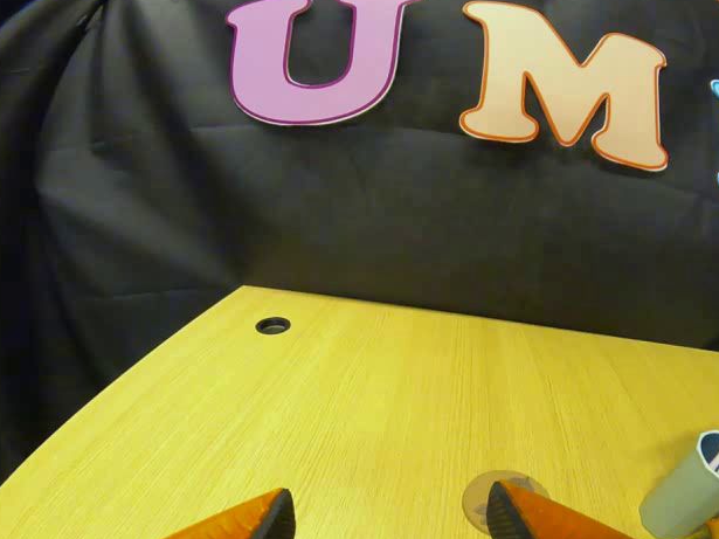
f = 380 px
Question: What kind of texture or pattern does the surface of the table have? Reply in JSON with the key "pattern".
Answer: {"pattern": "wood grain"}

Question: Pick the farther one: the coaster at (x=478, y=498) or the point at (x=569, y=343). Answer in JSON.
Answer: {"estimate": "point at (x=569, y=343)"}

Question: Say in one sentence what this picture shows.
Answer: A gripper's orange and dark fingertips reach over a mostly empty yellow wooden table, with a black cloth and large cut-out letters behind it.

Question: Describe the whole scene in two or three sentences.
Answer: A light yellow wooden table fills the lower part of the view, with a dark ring near its far left corner, a flat round disc near the front and a pale cup-like object at the right edge. Behind it hangs a black cloth with a purple letter U and a cream letter M, plus a sliver of something blue at the right. Two orange and dark gripper fingers poke in from the bottom.

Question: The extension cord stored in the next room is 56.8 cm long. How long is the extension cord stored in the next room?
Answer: 56.8 cm

